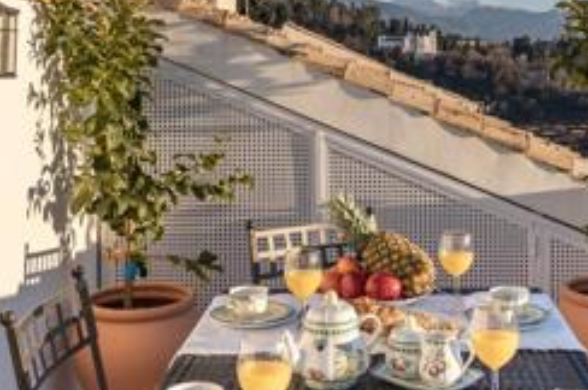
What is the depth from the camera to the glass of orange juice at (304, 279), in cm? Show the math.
Edge pixels: (303, 247), (303, 305)
Real span across the line of sight ≈ 20.6 cm
Apparent span = 305 - 247 = 58 px
Focal length ≈ 840 px
Depth = focal length × real span / apparent span = 840 × 20.6 / 58 = 298.3 cm
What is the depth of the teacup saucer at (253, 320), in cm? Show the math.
Edge pixels: (211, 318), (297, 311)
Real span across the line of sight ≈ 32.0 cm
Apparent span = √((297 - 211)² + (318 - 311)²) = 86 px
Depth = focal length × real span / apparent span = 840 × 32.0 / 86 = 312.6 cm
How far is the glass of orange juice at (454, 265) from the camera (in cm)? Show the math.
Edge pixels: (455, 231), (455, 291)
Real span across the line of sight ≈ 23.5 cm
Apparent span = 291 - 231 = 60 px
Depth = focal length × real span / apparent span = 840 × 23.5 / 60 = 329.0 cm
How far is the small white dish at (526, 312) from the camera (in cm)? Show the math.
Edge pixels: (465, 310), (555, 311)
Real span across the line of sight ≈ 33.6 cm
Apparent span = √((555 - 465)² + (311 - 310)²) = 90 px
Depth = focal length × real span / apparent span = 840 × 33.6 / 90 = 313.6 cm
